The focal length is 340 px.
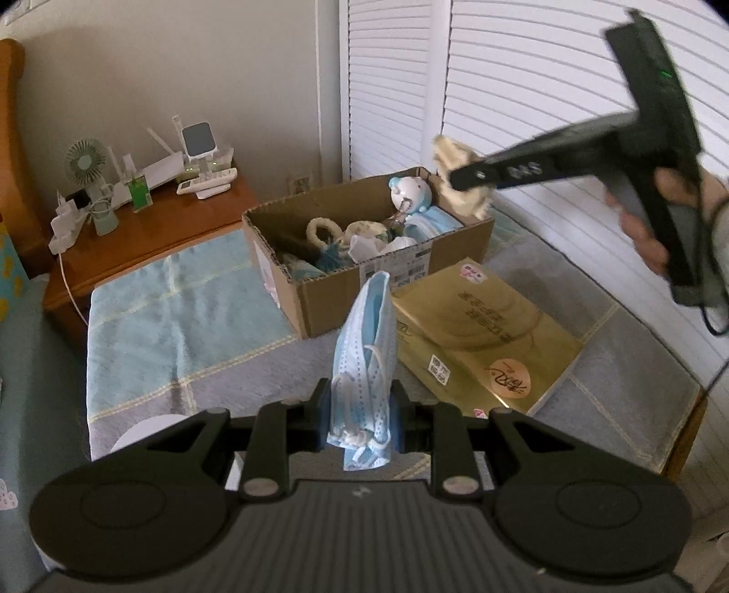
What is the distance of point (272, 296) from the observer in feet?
1.104

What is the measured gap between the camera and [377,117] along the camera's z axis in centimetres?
73.6

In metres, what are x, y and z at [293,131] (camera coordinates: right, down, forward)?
(-0.196, -0.508, 0.881)

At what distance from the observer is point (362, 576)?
38mm

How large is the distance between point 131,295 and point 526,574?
1.427 feet

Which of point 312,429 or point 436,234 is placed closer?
point 312,429

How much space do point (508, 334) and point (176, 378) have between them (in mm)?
277

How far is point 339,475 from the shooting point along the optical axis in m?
0.217

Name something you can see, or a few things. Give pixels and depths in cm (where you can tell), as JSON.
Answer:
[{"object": "folded blue face mask", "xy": [367, 347], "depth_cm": 13.6}, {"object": "light blue checked cloth", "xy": [182, 319], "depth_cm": 31.8}, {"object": "gold flat package", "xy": [482, 333], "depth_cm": 22.5}, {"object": "blue plush toy", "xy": [410, 194], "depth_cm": 36.9}, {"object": "cream ring", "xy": [320, 230]}, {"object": "open cardboard box", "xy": [319, 298], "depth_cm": 26.8}]

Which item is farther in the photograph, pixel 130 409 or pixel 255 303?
pixel 255 303

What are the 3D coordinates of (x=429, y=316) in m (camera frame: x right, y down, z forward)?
(0.048, 0.007, 0.238)

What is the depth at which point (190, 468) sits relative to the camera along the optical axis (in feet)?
0.202

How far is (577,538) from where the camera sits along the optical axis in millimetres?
38

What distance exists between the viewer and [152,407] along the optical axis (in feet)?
0.812

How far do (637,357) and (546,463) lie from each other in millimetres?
332

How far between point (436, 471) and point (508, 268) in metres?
0.341

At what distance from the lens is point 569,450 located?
69mm

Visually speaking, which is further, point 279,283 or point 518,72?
point 518,72
